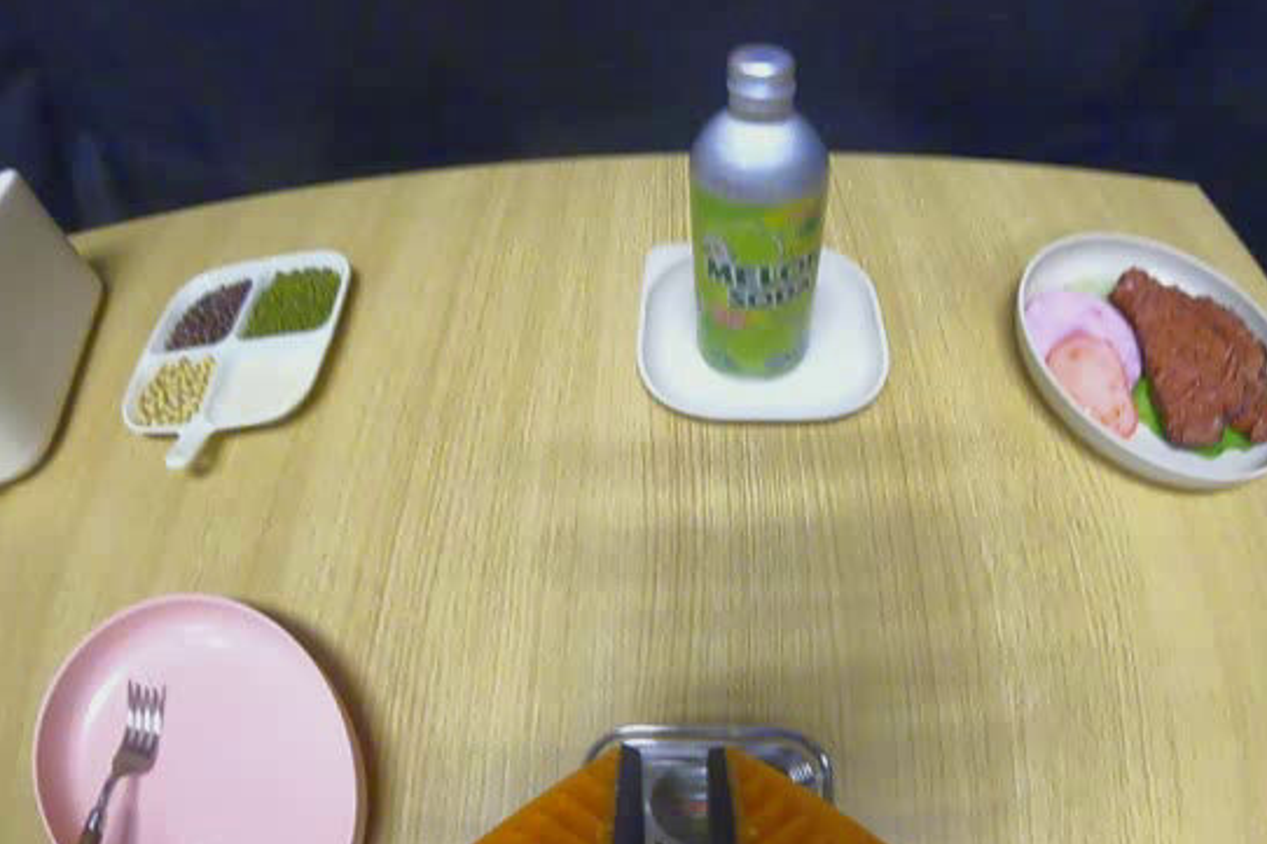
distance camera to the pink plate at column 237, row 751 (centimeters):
30
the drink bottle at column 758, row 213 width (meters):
0.06
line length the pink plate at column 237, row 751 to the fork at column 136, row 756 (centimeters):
7
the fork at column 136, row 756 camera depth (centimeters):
29
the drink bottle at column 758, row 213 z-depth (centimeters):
30
